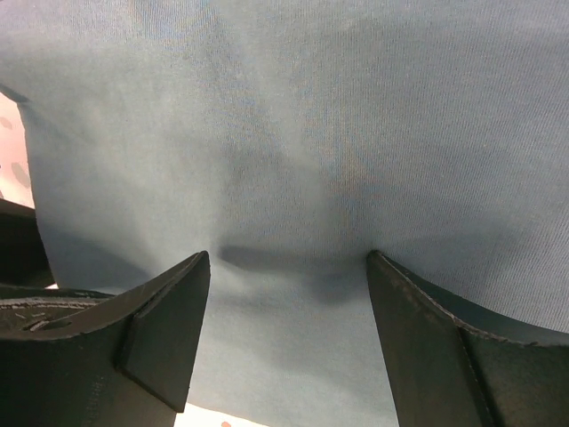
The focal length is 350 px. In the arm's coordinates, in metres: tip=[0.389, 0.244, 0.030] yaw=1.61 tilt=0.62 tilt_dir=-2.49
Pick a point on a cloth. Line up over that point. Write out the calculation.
Cloth: at (287, 138)
Where the gripper would land: (289, 260)
Offset right in the picture ~ 0.001 m
Offset up in the picture ~ 0.052 m
Picture right, in the arm's axes = (cos(yaw), sin(yaw)) = (cos(1.61), sin(1.61)) = (-0.039, 0.999)
Picture up, in the arm's axes = (-sin(yaw), cos(yaw)) = (-0.999, -0.039)
Move = offset right * picture right + offset up * picture up = 0.001 * (-0.039, 0.999) + 0.052 * (-0.999, -0.039) = (-0.052, -0.001) m
New position = tip + move = (0.389, 0.244) + (-0.052, -0.001) = (0.337, 0.243) m
Length of the move = sqrt((-0.052)**2 + (-0.001)**2) = 0.052 m
Lined up already (within 0.02 m)? 0.052 >= 0.02, so no
